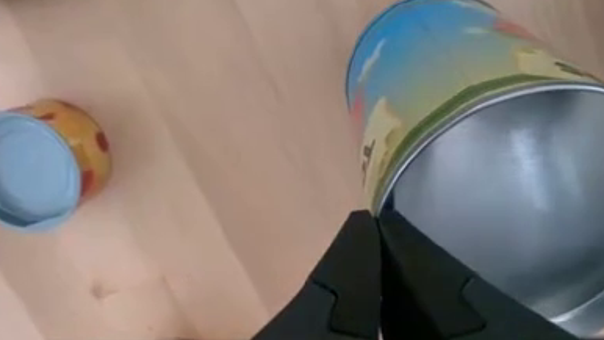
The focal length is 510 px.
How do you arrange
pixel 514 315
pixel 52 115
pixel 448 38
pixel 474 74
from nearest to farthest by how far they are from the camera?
pixel 514 315, pixel 474 74, pixel 448 38, pixel 52 115

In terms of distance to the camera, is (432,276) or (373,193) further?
(373,193)

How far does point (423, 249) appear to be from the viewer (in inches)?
3.27

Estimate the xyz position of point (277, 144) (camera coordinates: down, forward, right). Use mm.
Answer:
(-14, 273, -12)

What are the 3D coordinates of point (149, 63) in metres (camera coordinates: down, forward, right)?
(-0.056, 0.269, -0.079)

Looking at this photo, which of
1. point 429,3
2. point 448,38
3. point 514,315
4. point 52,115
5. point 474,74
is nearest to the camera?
point 514,315

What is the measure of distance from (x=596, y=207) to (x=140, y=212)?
0.797ft

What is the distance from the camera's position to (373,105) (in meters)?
0.129

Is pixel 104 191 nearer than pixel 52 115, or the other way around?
pixel 52 115

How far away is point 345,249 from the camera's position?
0.273ft

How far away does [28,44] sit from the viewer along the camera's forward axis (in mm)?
274

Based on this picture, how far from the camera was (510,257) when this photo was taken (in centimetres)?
11.8

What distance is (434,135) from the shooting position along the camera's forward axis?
95 millimetres

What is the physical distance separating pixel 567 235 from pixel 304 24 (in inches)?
5.21

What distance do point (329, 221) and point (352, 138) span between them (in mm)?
76

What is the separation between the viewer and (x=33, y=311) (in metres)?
0.326

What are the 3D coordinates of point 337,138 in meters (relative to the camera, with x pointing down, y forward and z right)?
(-0.014, 0.220, 0.015)

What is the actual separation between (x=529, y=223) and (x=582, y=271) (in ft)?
0.053

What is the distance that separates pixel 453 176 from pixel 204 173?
18.8cm

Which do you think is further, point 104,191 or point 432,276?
point 104,191

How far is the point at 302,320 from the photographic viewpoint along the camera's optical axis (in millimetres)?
62

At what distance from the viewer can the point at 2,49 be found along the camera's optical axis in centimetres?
27.7

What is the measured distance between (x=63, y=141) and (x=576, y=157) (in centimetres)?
22.6
